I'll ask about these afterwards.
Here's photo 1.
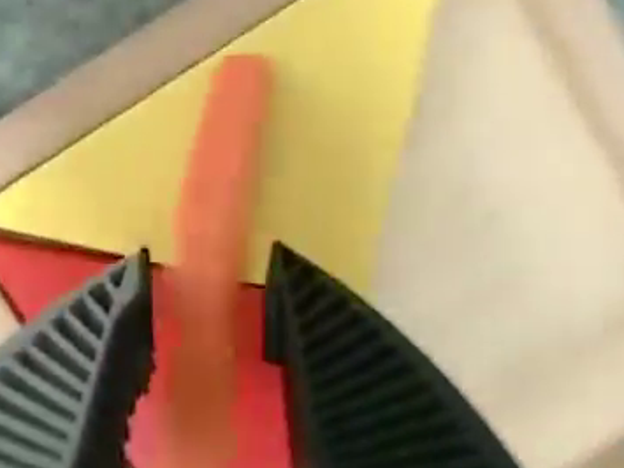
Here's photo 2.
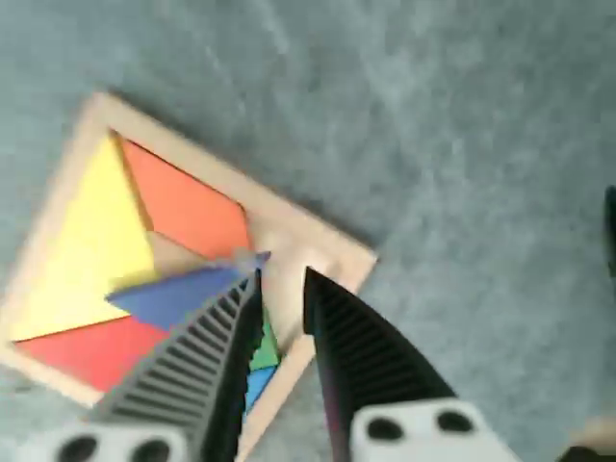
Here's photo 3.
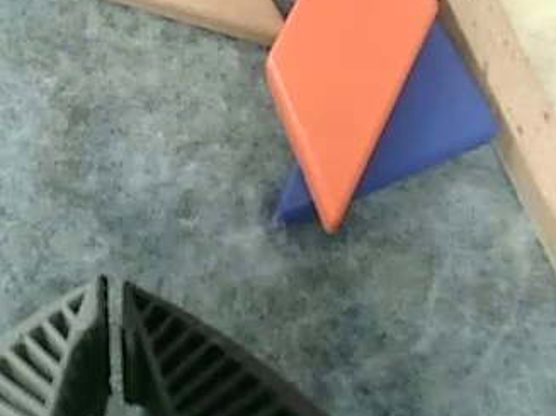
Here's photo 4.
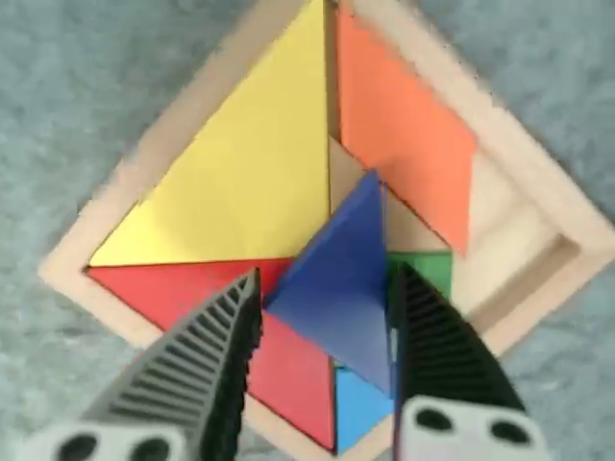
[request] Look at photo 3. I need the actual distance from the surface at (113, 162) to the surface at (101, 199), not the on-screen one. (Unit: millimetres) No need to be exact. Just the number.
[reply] 7
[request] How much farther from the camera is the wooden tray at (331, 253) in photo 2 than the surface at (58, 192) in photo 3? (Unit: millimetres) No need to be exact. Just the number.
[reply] 29
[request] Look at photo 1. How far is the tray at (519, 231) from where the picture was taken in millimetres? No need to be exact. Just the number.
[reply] 138
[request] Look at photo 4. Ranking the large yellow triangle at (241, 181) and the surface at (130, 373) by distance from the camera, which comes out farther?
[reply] large yellow triangle at (241, 181)
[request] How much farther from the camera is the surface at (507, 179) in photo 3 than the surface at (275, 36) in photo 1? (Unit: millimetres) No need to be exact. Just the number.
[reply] 29
